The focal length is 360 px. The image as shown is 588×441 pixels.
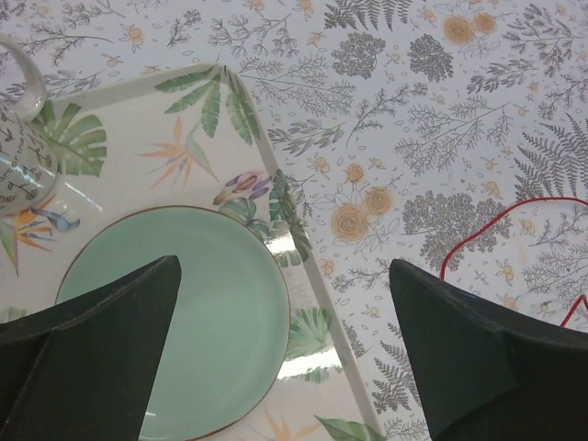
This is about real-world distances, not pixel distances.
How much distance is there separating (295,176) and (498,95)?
278 millimetres

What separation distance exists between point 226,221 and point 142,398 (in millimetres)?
222

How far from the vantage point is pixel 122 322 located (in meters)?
0.101

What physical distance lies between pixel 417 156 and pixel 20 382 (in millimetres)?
406

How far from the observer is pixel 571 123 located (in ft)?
1.459

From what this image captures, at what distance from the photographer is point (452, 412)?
0.095 metres

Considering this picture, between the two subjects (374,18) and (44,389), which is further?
(374,18)

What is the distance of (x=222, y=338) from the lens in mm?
323

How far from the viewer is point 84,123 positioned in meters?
0.351

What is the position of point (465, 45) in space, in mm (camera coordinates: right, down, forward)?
(221, -221, 441)

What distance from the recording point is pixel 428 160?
40.5 cm

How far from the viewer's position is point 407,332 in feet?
0.428

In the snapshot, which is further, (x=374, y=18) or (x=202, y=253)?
(x=374, y=18)

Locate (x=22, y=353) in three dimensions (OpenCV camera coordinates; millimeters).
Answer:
(-47, 23, 64)

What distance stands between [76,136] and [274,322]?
261mm

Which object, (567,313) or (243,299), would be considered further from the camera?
(567,313)

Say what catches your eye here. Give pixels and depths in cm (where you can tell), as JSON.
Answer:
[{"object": "green plate", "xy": [185, 312], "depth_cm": 32.2}, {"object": "glass mug", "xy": [17, 139]}]

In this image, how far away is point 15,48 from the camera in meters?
0.277
